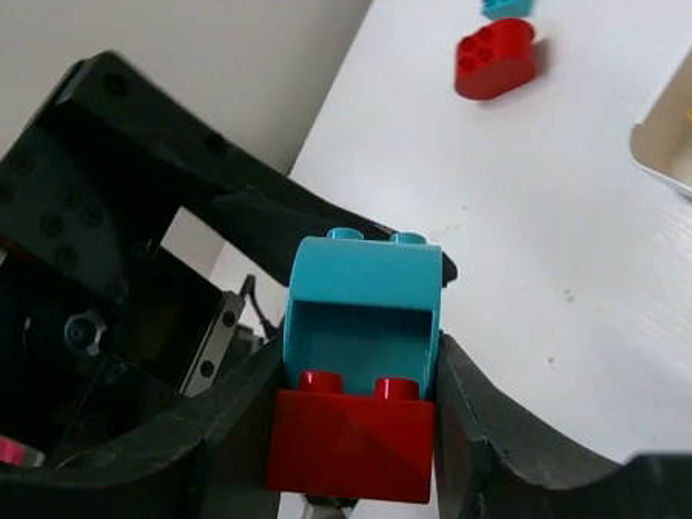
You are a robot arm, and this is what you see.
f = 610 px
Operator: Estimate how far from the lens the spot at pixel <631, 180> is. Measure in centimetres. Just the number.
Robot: 34.2
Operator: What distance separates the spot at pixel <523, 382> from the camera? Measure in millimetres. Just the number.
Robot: 370
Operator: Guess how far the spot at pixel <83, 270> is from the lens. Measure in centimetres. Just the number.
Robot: 17.9
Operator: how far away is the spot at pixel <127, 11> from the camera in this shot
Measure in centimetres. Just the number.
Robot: 60.2
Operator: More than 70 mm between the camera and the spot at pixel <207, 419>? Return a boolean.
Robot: true
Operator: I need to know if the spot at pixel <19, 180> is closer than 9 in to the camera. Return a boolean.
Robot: true
